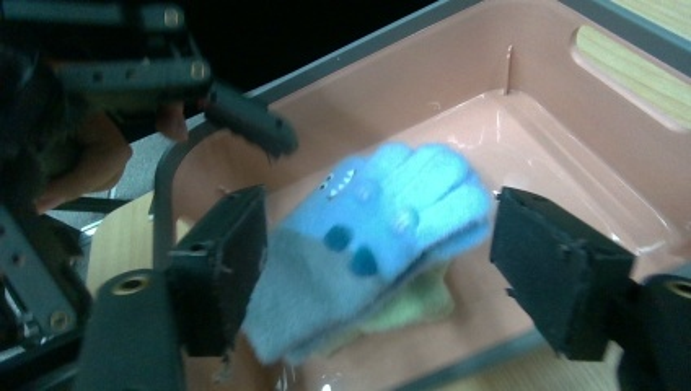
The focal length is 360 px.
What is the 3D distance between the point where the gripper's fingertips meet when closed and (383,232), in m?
0.055

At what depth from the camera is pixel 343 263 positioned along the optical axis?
0.165 metres

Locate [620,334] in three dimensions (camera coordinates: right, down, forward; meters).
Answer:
(0.053, 0.027, 0.067)

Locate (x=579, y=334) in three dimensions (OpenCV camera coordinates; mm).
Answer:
(47, 28, 71)

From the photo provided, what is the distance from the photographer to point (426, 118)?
0.282m

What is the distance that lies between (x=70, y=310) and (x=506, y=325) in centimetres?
19.6

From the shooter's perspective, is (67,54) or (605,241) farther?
(67,54)

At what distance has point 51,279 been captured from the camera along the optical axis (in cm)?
11.3

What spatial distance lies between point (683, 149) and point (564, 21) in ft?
0.306

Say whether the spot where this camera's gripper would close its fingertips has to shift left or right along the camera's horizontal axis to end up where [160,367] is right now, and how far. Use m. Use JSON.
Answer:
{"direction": "left", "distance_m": 0.036}

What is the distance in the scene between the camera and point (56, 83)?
12.4cm

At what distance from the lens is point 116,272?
0.302 meters

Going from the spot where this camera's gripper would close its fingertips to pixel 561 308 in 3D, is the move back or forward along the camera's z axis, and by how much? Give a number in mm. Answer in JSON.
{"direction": "back", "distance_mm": 39}

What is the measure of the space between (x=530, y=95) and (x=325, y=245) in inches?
7.85

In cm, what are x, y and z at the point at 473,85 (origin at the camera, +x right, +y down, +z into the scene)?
(9.9, -8.4, 27.2)

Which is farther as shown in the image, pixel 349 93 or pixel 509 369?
pixel 349 93

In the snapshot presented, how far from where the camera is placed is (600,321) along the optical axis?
0.229ft

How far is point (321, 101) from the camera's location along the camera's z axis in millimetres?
244

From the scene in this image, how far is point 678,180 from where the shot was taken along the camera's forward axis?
0.580 feet

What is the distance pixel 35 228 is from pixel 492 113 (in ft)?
0.898

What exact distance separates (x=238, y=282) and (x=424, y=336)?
14.9cm

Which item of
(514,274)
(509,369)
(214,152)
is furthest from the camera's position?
(214,152)

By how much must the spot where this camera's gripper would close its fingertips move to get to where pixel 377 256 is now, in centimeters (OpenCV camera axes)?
(0.6, 2.1, 4.8)

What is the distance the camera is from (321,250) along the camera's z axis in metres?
0.172

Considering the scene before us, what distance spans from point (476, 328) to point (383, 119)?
158 millimetres

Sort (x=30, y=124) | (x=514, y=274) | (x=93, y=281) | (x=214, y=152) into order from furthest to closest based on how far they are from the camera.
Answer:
(x=93, y=281), (x=214, y=152), (x=30, y=124), (x=514, y=274)

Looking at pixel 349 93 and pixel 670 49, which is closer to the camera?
pixel 670 49
